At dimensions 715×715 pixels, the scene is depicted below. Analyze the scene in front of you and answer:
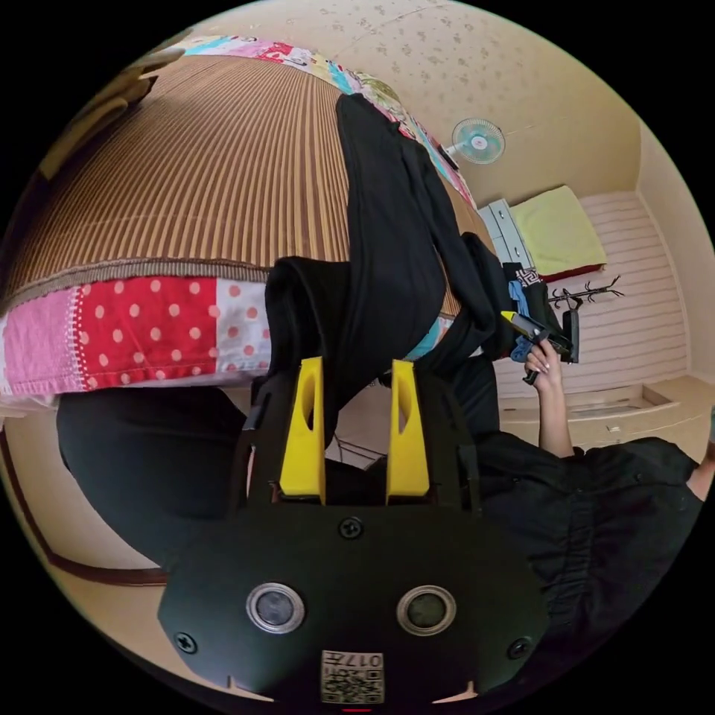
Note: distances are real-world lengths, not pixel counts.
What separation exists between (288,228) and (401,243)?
0.177 m

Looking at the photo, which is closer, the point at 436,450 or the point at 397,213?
the point at 436,450

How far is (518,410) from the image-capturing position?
204.5 centimetres

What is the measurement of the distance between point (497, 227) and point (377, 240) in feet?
7.510

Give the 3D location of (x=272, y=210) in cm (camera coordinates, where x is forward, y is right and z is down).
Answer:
(16.3, -8.6, -15.0)

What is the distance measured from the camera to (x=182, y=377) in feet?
0.430

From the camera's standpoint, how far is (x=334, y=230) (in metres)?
0.214

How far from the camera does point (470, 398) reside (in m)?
0.526

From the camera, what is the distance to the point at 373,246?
0.239 meters

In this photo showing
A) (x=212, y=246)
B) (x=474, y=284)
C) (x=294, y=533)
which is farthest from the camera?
(x=474, y=284)

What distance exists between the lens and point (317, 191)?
0.205 metres

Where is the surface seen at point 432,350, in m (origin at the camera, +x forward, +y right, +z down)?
(0.390, 0.138, -0.026)

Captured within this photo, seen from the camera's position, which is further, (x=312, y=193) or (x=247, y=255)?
(x=312, y=193)

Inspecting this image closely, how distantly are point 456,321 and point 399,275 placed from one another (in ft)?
0.740

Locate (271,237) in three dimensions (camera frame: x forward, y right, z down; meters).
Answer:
(0.161, -0.082, -0.115)

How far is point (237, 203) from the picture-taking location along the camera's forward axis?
0.136m

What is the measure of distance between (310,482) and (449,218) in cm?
59.7

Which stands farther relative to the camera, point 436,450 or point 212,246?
point 212,246

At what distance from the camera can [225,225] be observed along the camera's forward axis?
12.9 cm

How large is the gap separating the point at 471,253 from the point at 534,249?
1.910 metres

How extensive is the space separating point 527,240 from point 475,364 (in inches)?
81.46

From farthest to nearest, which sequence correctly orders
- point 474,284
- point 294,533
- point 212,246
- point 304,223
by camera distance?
point 474,284
point 304,223
point 212,246
point 294,533

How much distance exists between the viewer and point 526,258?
1483 mm
